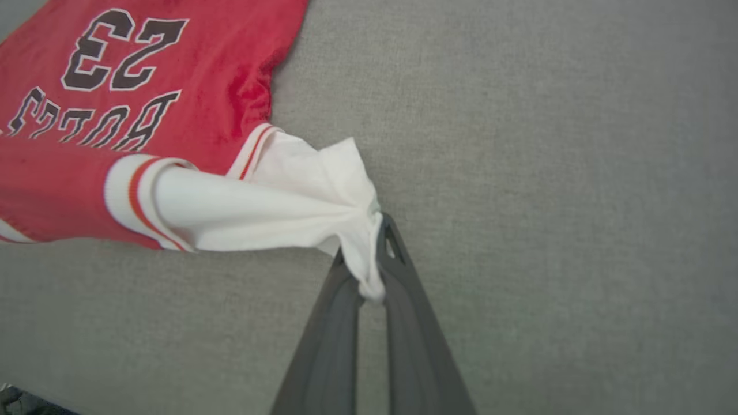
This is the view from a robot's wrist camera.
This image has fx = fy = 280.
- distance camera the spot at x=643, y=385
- 13.1 centimeters
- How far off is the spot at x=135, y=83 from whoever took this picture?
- 20.8 centimeters
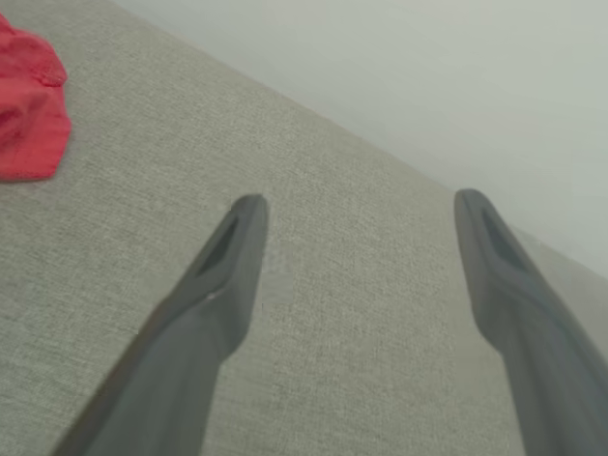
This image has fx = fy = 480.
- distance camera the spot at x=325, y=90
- 59.6 centimeters
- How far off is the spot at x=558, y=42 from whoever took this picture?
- 51.3 centimeters
